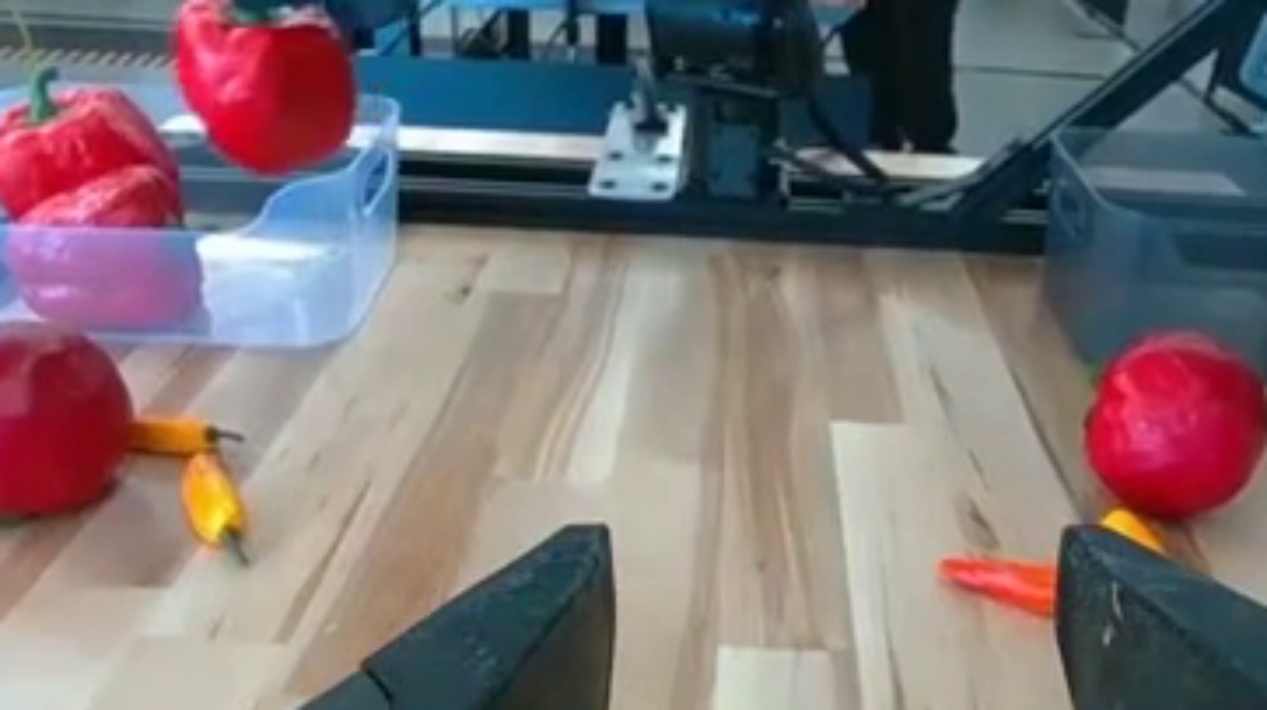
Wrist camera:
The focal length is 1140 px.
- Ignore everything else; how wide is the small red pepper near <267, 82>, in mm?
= 71
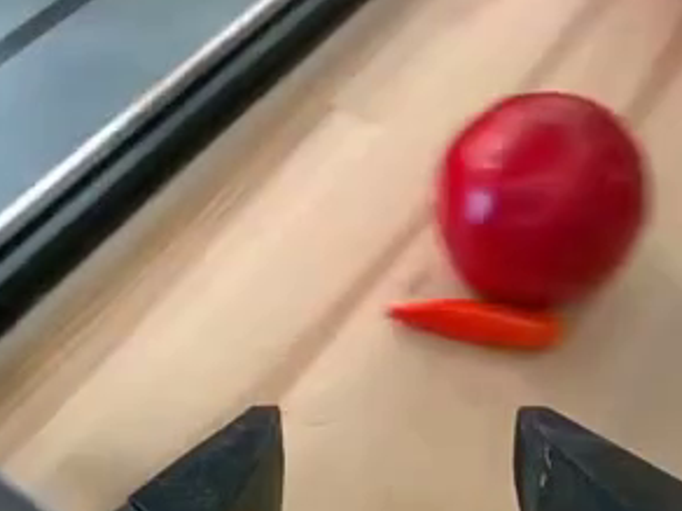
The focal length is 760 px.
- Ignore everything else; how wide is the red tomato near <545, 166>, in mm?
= 62
